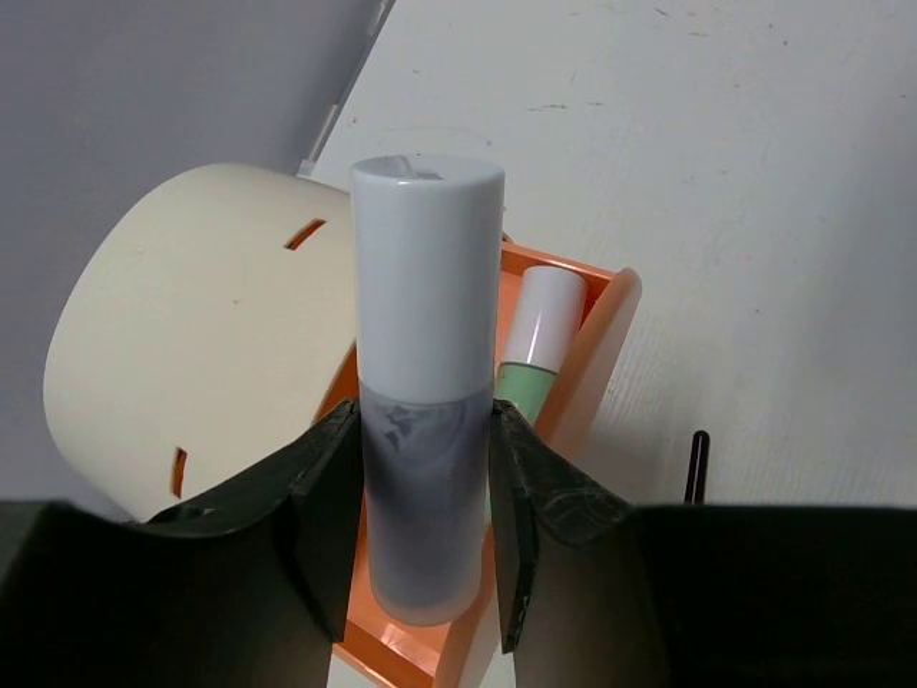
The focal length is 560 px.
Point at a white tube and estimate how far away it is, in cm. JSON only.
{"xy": [427, 287], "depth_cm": 10.9}
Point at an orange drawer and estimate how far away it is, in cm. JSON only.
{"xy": [609, 330], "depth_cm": 21.7}
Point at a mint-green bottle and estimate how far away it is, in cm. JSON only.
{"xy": [533, 351], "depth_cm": 23.5}
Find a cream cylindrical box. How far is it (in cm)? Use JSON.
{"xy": [202, 346], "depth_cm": 23.4}
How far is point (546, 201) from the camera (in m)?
0.488
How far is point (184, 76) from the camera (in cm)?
46.4
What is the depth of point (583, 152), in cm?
49.1
